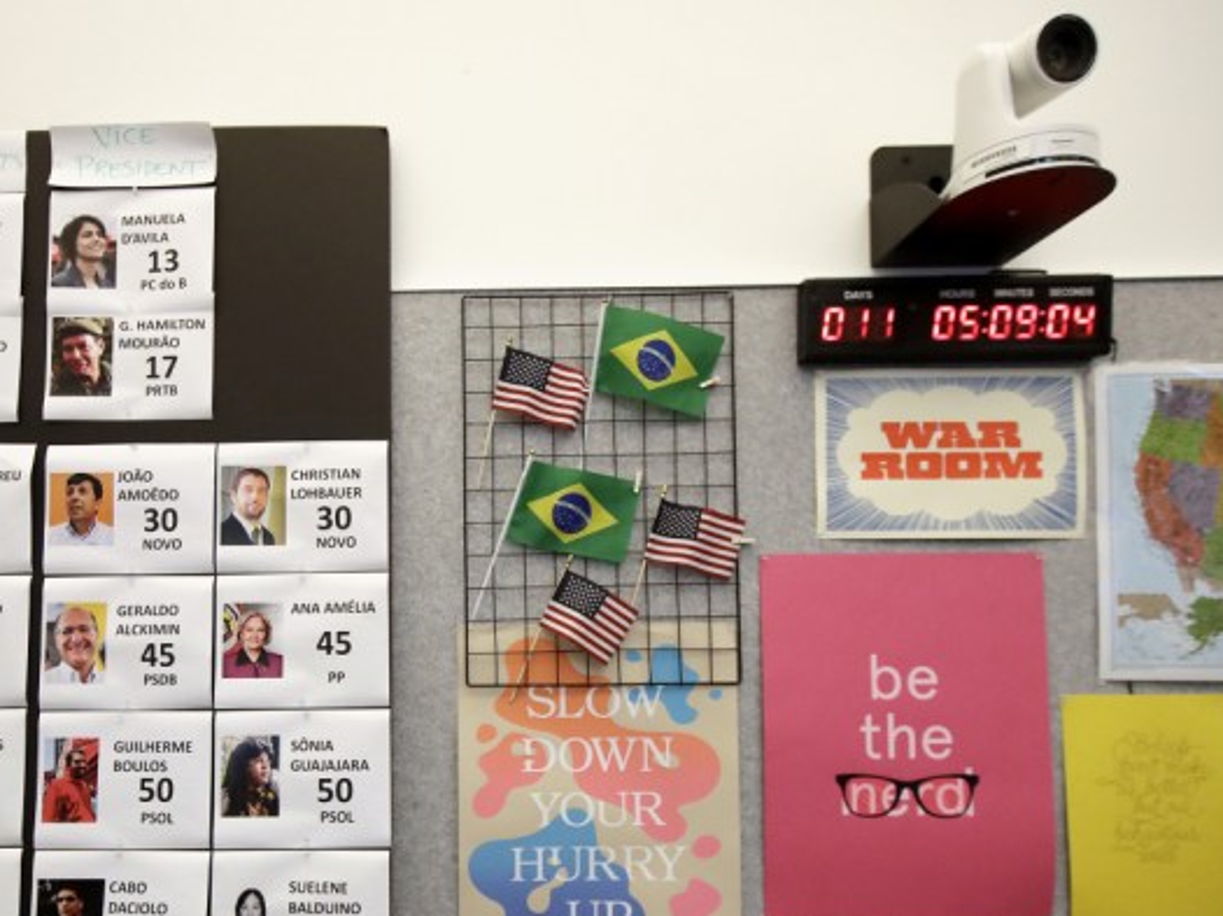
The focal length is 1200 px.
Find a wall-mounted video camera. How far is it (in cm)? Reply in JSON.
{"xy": [1019, 99], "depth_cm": 171.9}
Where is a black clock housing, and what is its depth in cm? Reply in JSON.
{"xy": [956, 320], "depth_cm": 189.7}
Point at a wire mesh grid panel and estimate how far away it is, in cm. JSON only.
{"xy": [597, 446], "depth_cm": 193.9}
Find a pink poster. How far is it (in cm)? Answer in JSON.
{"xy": [907, 742], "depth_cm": 188.9}
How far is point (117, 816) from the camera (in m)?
1.863
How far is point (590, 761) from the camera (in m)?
1.901
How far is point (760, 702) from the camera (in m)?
1.903
